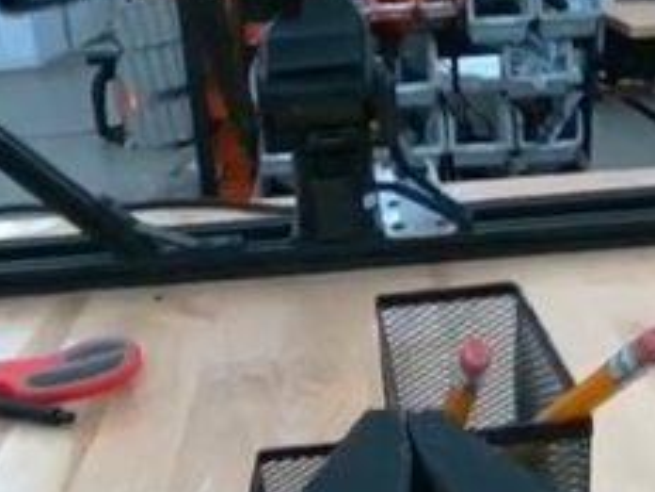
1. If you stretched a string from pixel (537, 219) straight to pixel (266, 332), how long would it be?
22.6 cm
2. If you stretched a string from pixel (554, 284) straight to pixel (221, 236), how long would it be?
24.3 cm
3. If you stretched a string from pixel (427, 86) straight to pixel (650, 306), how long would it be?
169.4 cm
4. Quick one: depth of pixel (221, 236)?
67.8 cm
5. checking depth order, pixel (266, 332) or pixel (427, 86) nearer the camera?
pixel (266, 332)
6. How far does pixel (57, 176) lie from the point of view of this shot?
62.8 cm
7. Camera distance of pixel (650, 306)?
54.4 cm
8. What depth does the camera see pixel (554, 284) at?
58.7 cm
